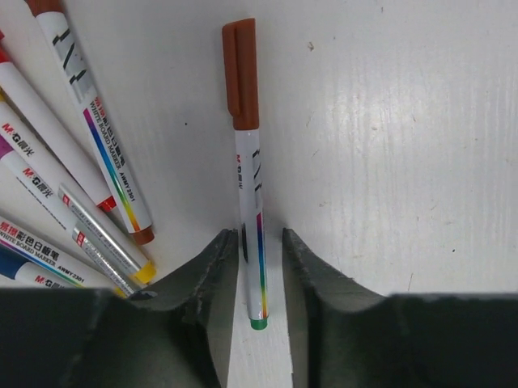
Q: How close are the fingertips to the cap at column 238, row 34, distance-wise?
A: Approximately 3.4 inches
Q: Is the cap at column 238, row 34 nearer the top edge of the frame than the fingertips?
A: Yes
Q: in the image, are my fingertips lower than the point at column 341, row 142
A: Yes
